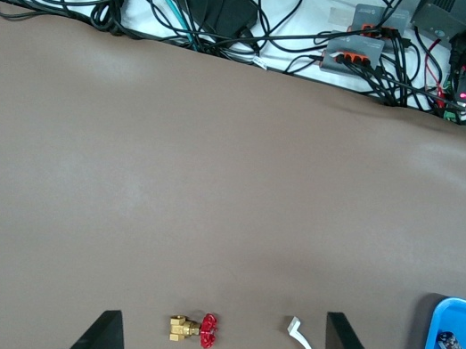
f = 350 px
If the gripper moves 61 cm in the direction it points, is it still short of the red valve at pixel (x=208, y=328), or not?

no

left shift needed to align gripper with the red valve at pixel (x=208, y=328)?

yes

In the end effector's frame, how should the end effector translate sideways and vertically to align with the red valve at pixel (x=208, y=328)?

4.7 cm left; 16.5 cm down

